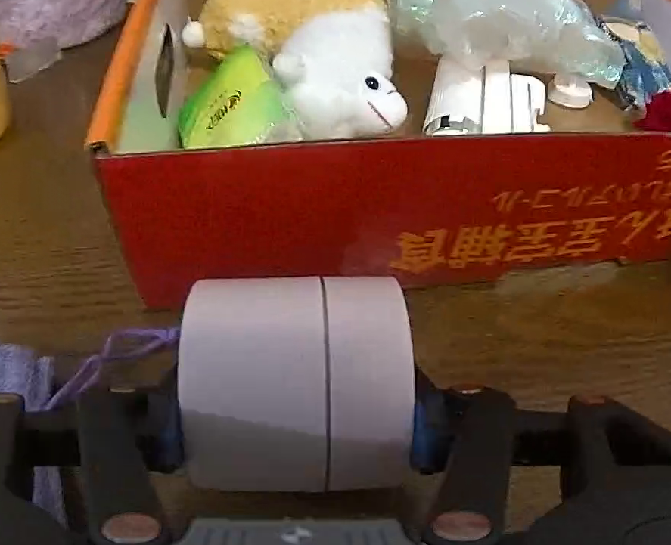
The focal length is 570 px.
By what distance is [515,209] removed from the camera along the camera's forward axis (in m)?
0.172

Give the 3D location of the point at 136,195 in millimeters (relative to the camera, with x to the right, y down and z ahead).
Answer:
(-53, -20, 145)

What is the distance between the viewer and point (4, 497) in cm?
5.9

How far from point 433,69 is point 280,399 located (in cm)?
25.6

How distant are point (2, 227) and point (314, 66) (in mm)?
152

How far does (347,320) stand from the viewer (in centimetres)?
11.7

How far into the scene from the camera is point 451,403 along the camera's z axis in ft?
0.350

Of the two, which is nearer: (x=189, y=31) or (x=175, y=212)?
(x=175, y=212)

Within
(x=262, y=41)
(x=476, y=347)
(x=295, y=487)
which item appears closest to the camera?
(x=295, y=487)

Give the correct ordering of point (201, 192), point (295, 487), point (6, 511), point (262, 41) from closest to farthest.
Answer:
point (6, 511)
point (295, 487)
point (201, 192)
point (262, 41)

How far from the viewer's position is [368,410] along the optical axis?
0.366 feet

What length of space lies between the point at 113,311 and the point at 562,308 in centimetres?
16.1

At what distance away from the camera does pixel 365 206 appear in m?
0.161

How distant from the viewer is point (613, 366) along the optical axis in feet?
0.587

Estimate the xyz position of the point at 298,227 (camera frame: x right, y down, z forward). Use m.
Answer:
(-0.011, -0.013, 0.163)

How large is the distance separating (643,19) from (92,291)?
0.378m

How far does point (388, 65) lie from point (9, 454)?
0.738 ft

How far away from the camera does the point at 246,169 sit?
0.471ft

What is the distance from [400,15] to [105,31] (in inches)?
8.49

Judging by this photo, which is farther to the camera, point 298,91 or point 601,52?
point 601,52

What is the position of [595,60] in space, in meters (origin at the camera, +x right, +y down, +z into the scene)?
(0.144, -0.112, 0.270)

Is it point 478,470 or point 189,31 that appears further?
point 189,31

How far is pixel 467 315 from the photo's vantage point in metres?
0.193
